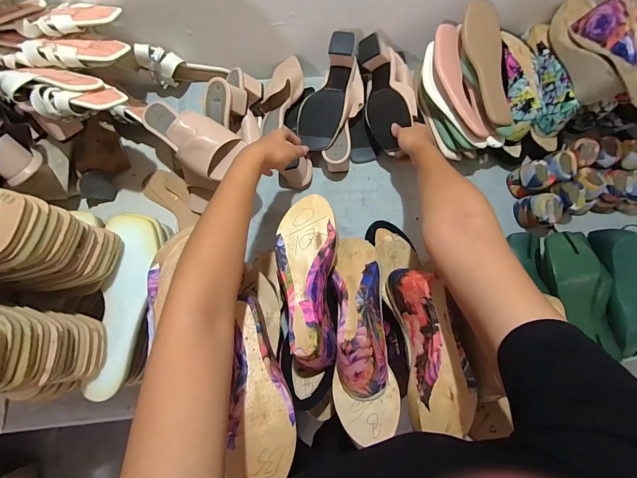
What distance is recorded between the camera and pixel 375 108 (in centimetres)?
64.6

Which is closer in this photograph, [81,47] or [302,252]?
[302,252]

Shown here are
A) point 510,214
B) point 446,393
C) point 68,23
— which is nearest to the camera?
point 446,393

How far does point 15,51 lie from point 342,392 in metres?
0.743

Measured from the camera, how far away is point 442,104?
635 mm

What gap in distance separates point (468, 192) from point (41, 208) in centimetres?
46.3

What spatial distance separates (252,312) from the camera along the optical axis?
0.395 m

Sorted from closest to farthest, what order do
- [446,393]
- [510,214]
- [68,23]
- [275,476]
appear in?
[275,476]
[446,393]
[68,23]
[510,214]

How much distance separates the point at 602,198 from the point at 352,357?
2.104ft

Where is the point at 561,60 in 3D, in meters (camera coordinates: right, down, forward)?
(0.482, -0.354, 0.645)

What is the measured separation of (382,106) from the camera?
635mm

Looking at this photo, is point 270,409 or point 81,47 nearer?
point 270,409

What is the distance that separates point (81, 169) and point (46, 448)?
4.079 feet

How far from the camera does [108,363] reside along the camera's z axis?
16.59 inches

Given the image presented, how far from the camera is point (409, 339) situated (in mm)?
436

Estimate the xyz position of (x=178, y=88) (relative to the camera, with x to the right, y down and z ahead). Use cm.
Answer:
(-32.0, -34.2, 74.0)

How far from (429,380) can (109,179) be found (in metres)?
0.668

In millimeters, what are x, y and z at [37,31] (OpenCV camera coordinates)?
(-449, -332, 519)

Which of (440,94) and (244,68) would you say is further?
(244,68)

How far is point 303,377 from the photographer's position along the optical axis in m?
0.451

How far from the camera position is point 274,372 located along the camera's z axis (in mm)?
380

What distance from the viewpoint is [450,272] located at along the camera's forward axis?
32.9cm

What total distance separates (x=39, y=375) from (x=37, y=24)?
20.93 inches
